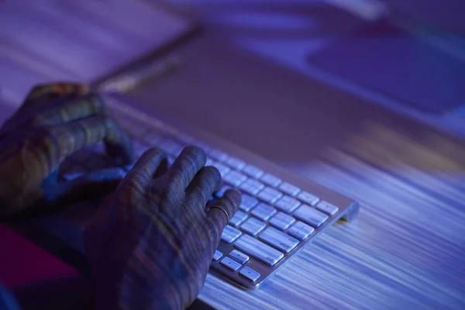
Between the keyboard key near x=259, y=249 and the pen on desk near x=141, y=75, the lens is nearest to the keyboard key.
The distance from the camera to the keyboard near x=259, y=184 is 79.8 cm.
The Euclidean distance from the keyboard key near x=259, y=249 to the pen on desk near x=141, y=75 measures 31.8 cm.
